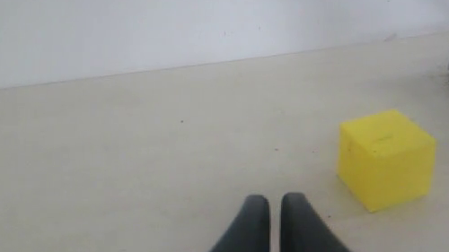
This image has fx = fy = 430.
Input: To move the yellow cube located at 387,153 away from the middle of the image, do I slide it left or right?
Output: right
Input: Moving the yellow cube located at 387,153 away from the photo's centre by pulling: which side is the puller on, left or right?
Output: right
